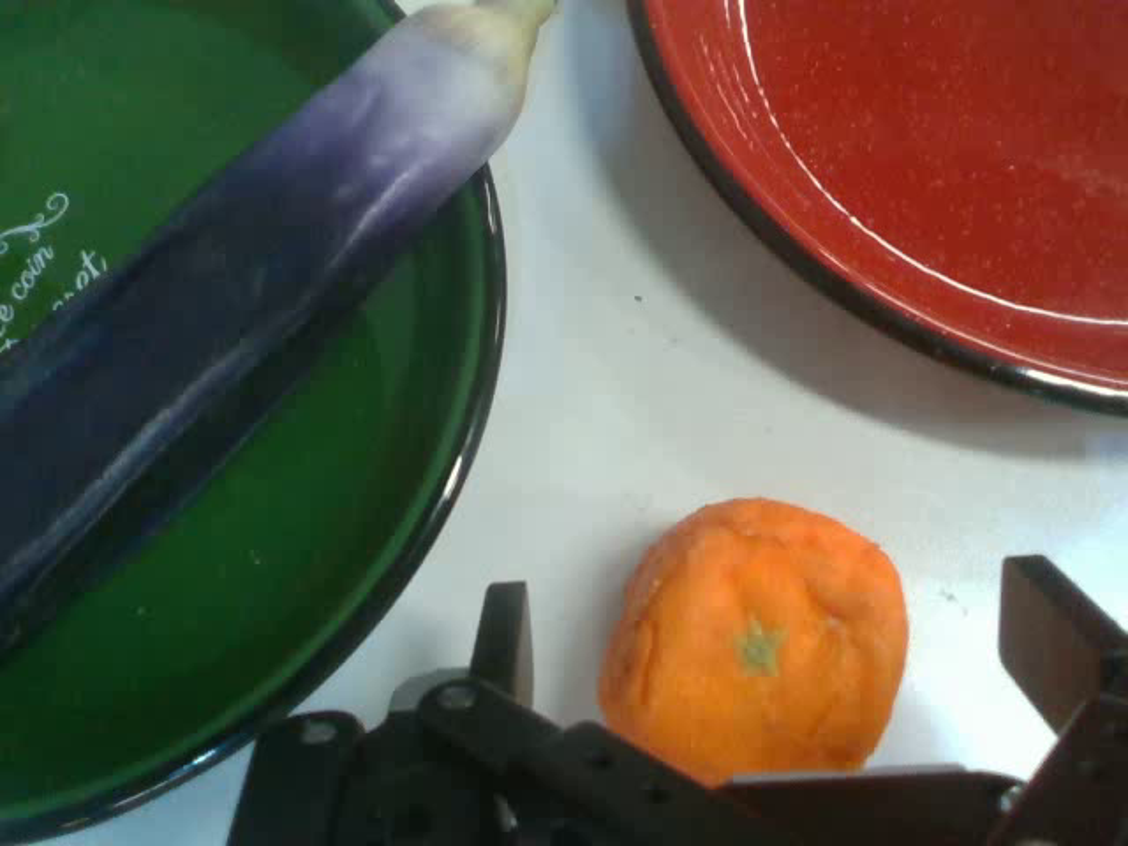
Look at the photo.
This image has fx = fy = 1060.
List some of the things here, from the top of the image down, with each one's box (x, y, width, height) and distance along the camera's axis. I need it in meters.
- green plate: [0, 0, 504, 841], 0.266 m
- red plate: [631, 0, 497, 412], 0.259 m
- purple eggplant: [0, 0, 555, 654], 0.201 m

